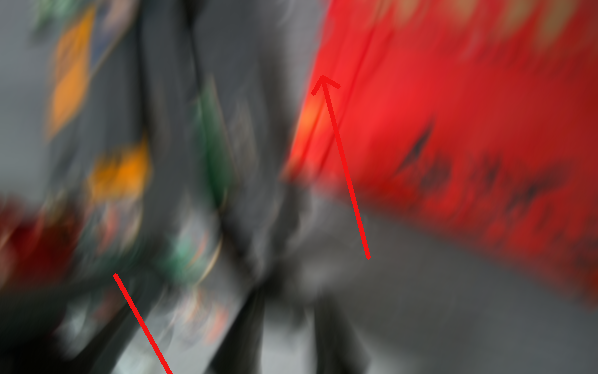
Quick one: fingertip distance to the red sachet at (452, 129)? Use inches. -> 3.4
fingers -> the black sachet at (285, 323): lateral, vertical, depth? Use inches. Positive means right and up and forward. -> (-0.1, -0.3, -0.1)
